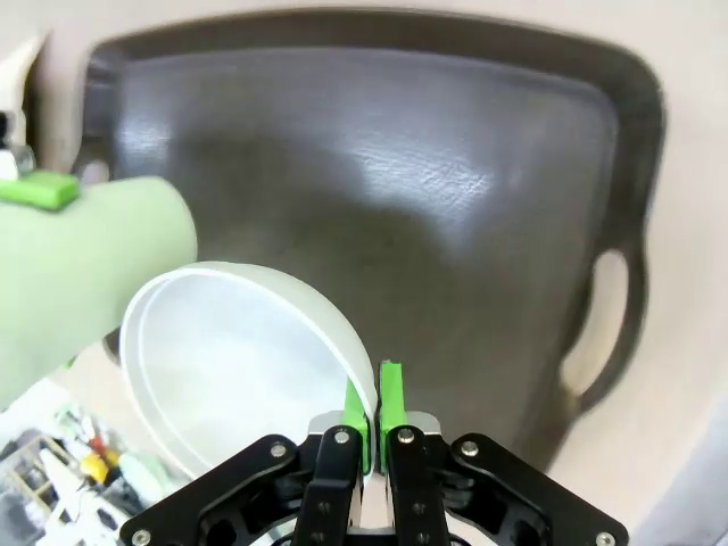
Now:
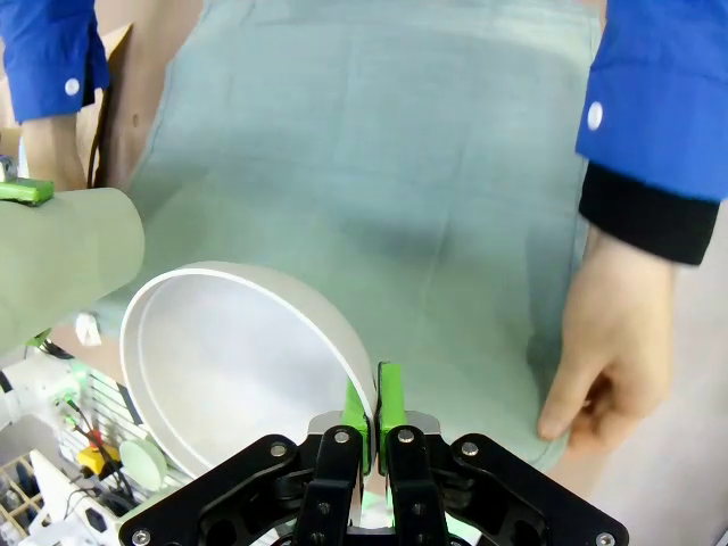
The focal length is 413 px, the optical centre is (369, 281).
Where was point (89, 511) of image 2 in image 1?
[99, 511]
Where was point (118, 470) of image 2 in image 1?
[122, 476]
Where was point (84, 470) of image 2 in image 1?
[88, 478]
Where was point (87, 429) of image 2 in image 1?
[87, 439]
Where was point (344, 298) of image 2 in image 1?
hidden
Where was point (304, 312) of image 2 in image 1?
moved
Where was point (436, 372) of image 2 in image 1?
hidden
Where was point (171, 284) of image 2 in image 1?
on the gripper
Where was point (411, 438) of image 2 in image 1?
on the gripper
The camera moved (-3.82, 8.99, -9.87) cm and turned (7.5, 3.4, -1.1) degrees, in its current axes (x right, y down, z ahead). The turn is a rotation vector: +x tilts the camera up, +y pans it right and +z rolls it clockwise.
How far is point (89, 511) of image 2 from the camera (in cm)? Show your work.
Same point in image 1: (99, 511)
Lens distortion: too large to triangulate
Estimated depth ≈ 76.3 cm
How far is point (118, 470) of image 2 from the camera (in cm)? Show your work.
Same point in image 1: (122, 476)
Lens distortion: too large to triangulate
Estimated depth ≈ 73.3 cm
